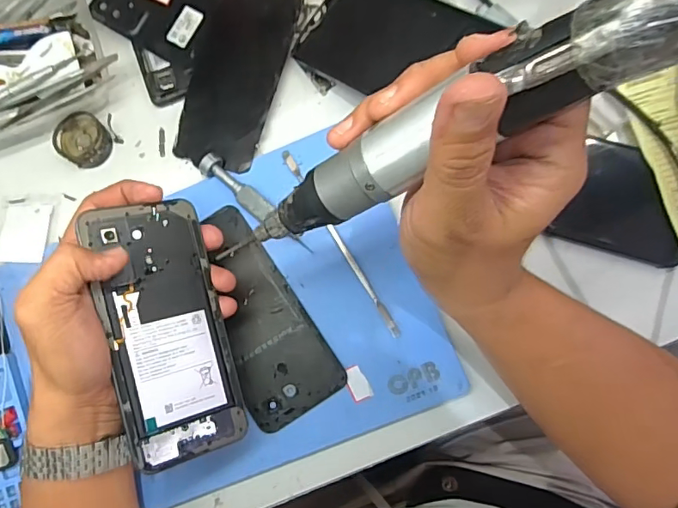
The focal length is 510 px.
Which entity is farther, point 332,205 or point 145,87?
point 145,87

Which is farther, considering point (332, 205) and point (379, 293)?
point (379, 293)

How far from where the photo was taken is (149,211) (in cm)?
32.0

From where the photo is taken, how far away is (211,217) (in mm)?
388

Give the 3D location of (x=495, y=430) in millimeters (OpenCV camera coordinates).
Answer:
(160, 184, 536)

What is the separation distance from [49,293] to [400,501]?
1.319 ft

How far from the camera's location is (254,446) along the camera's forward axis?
0.35m

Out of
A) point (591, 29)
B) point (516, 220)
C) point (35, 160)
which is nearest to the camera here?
point (591, 29)

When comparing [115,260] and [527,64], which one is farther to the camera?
[115,260]

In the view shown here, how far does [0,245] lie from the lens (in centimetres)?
38.5

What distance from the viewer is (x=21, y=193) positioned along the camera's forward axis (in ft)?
1.30

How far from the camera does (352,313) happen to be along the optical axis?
14.69 inches

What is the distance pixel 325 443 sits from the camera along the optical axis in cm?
35.7

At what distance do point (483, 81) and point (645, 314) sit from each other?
0.29m

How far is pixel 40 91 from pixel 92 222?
17.3 cm

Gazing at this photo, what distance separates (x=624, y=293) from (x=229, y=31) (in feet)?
1.17

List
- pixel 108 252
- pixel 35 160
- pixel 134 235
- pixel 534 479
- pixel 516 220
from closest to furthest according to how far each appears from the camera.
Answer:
pixel 516 220, pixel 108 252, pixel 134 235, pixel 35 160, pixel 534 479

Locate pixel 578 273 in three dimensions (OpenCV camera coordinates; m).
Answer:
(0.170, 0.016, 0.387)

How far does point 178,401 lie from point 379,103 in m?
0.21

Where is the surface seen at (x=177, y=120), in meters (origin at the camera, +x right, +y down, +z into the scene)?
(-0.131, -0.107, 0.410)

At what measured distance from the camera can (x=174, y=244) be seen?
1.065 ft

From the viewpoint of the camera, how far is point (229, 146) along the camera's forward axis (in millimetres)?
400

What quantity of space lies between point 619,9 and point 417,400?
261mm
